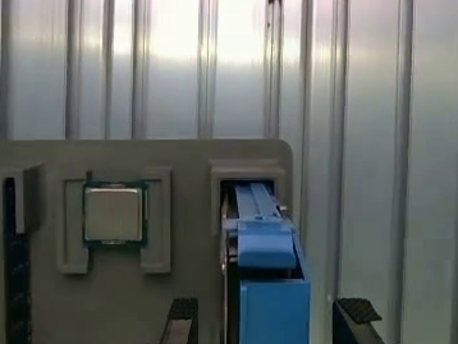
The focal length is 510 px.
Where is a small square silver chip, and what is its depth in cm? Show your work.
Position in the image: (113, 214)
Opposite edges: (113, 184), (113, 243)
Span in the image = 243 − 184 = 59 px
Physical span ≈ 3.3 cm
Depth = focal length × physical span ÷ span in the image = 510 × 3.3 ÷ 59 = 28.5 cm
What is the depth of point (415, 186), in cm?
31.1
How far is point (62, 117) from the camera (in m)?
0.305
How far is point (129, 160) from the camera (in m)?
0.296
